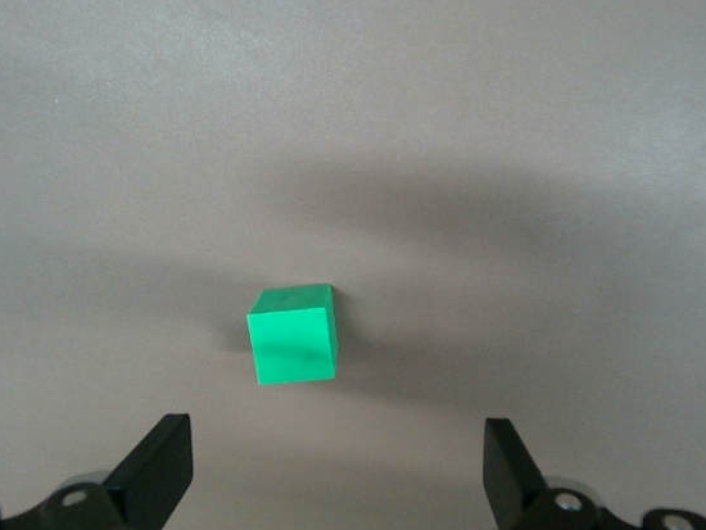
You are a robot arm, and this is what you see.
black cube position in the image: Black cube not visible
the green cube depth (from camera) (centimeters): 20.7
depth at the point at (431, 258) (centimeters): 23.9
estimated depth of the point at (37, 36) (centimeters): 22.0
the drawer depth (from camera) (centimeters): Not visible
